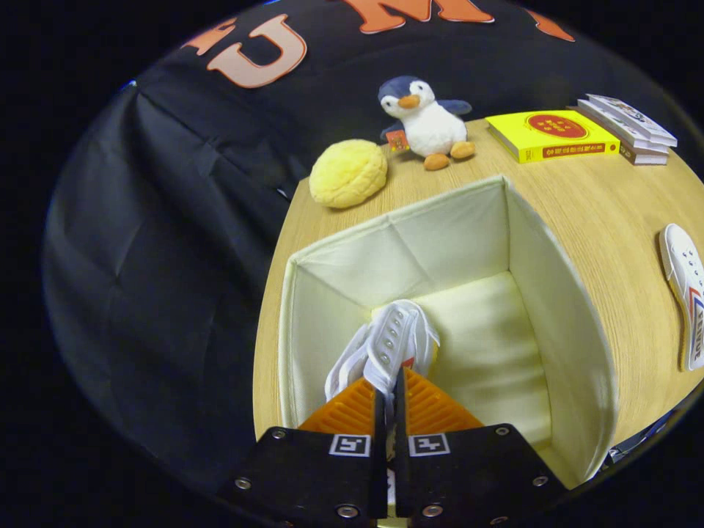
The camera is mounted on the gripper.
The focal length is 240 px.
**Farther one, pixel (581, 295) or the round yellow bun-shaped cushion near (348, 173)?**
The round yellow bun-shaped cushion near (348, 173)

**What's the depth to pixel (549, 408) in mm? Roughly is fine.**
137 millimeters

